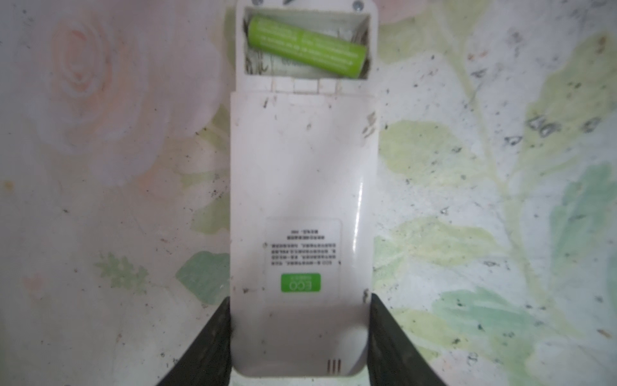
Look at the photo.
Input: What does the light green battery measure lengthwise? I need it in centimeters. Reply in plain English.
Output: Somewhere around 4.4 centimeters.
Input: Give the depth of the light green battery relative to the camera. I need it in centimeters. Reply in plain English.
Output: That's 7.9 centimeters.
